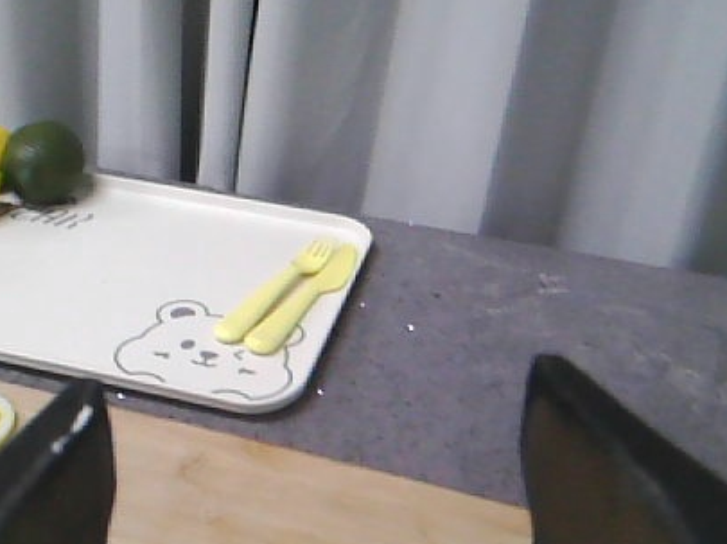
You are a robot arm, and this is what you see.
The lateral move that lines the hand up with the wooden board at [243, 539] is 3 centimeters left.
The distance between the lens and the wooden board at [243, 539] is 42 centimeters.
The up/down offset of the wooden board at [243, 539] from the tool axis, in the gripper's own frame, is 23 centimeters down.
